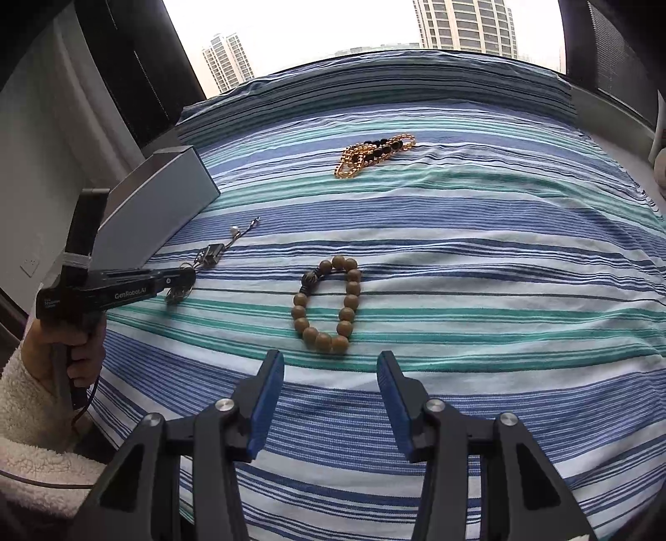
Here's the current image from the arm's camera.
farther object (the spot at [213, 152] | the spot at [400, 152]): spot at [213, 152]
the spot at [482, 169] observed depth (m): 0.244
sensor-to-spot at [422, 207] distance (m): 0.234
